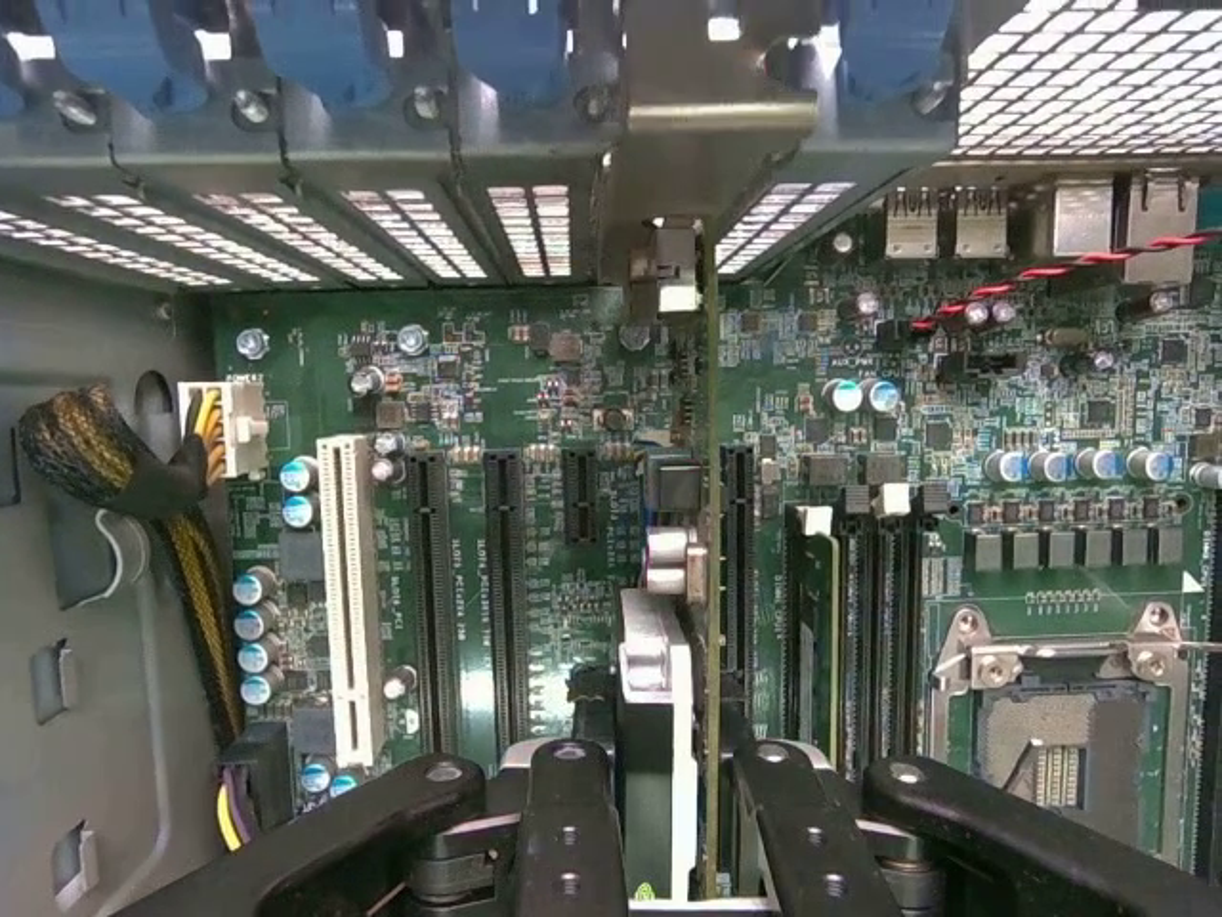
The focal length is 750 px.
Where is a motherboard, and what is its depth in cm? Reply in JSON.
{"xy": [969, 516], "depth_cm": 20.8}
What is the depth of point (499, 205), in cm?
11.3
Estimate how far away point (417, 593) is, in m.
0.202
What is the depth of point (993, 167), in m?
0.168
